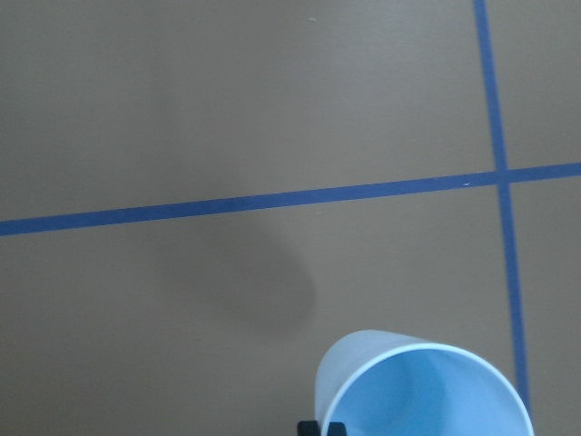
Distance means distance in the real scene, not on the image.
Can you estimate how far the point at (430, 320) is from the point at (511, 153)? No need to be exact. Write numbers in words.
one hundred forty-one millimetres
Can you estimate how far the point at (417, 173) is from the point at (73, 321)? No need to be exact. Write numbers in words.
two hundred sixty-two millimetres
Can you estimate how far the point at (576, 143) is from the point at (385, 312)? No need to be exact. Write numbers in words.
one hundred ninety-nine millimetres
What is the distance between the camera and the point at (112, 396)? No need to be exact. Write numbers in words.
two hundred eighty-eight millimetres
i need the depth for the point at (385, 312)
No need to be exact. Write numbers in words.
three hundred ten millimetres
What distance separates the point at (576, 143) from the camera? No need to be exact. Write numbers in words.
three hundred twenty-five millimetres
